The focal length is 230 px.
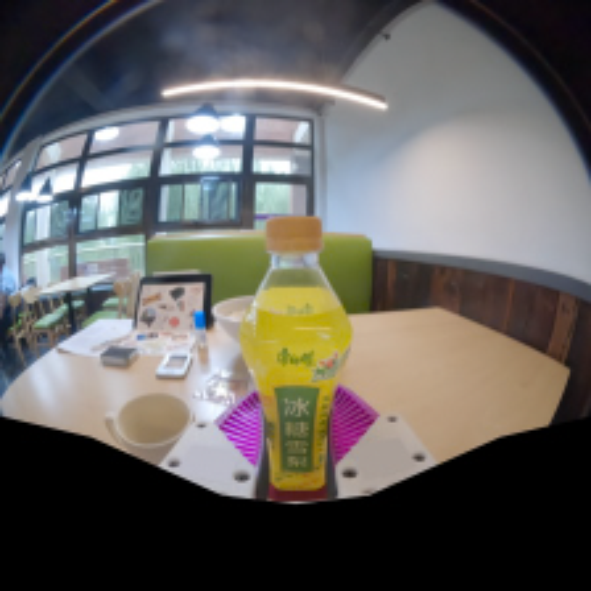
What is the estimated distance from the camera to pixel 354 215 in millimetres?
2200

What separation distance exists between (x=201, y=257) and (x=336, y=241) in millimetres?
763

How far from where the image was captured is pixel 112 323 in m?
0.58

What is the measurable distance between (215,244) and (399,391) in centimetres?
111.8

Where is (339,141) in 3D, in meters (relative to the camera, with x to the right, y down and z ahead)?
(0.510, -1.858, 2.314)

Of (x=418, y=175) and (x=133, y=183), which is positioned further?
(x=133, y=183)

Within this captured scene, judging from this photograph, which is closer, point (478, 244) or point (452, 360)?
point (452, 360)

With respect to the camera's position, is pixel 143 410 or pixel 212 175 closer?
pixel 143 410

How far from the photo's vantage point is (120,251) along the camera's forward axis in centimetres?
244.2

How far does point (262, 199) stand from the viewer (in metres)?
3.06

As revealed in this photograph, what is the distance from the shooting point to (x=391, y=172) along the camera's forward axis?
4.850 ft

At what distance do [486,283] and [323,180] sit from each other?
2.86 m

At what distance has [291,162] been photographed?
120.15 inches

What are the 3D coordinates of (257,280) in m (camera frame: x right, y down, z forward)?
(-0.217, -0.072, 1.247)

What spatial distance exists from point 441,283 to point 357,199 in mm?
1547

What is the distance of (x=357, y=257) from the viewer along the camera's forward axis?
4.435 ft

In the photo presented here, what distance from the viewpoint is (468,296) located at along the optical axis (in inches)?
27.01

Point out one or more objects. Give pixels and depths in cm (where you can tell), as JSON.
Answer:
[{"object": "small pale cup", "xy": [154, 418], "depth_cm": 18.5}, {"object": "white bowl", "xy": [233, 331]}, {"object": "desk", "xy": [449, 357], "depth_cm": 42.7}, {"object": "tablet-like screen", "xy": [170, 302], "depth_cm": 60.9}, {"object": "clear plastic bottle", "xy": [302, 370]}, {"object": "green sofa", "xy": [349, 265], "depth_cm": 135.0}]
